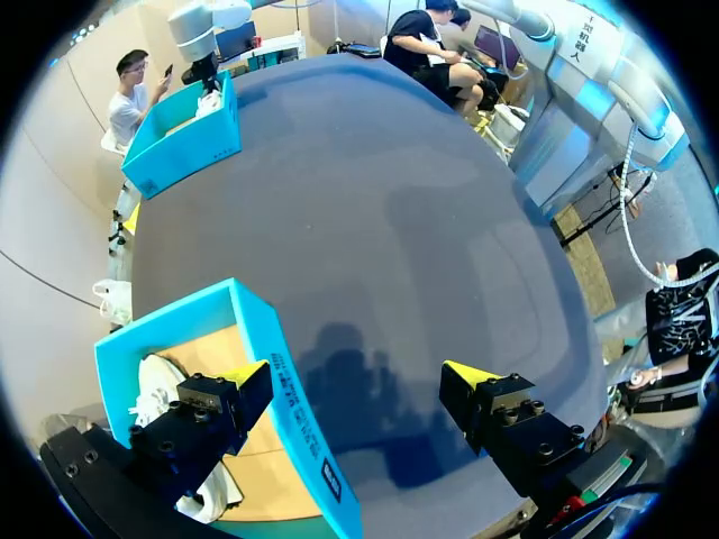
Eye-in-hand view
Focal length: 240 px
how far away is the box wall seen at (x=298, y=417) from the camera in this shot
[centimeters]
about 23.3 centimeters
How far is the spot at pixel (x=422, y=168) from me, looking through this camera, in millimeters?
about 469 millimeters
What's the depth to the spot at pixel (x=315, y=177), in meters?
about 0.447 meters
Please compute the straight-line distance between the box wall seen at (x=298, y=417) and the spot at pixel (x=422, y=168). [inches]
about 20.0 inches
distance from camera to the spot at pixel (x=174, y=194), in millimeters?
about 432 millimeters
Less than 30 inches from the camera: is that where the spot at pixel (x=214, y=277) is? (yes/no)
yes
